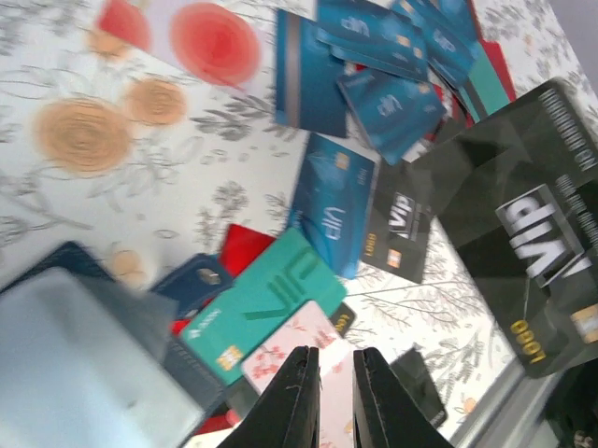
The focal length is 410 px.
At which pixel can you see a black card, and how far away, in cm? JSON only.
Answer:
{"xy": [531, 233], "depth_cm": 11.9}

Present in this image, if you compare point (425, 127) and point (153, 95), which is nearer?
point (153, 95)

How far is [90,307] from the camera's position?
17.8 centimetres

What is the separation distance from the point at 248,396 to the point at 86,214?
0.119 meters

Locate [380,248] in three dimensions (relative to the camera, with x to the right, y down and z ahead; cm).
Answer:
(5.5, 1.6, 26.6)

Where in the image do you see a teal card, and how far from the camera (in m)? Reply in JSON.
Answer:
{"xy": [260, 303], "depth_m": 0.222}

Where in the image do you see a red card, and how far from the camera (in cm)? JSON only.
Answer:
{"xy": [247, 247], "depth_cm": 22.8}

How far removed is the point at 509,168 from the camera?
0.391 ft

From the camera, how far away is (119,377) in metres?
0.177

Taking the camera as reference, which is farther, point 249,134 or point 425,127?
point 425,127

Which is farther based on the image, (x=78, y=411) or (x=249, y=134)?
(x=249, y=134)

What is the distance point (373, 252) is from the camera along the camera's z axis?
0.263 meters

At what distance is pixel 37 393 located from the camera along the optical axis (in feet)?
0.547

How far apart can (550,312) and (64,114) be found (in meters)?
0.226

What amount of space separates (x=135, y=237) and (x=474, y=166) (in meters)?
0.160

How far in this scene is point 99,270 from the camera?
0.194 metres

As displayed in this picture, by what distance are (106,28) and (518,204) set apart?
220 mm

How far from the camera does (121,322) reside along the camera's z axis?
0.602 feet

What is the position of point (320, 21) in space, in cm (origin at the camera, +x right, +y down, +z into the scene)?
(1.6, -14.3, 28.3)

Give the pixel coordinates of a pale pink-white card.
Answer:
[306, 341]

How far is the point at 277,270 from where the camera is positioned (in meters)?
0.230
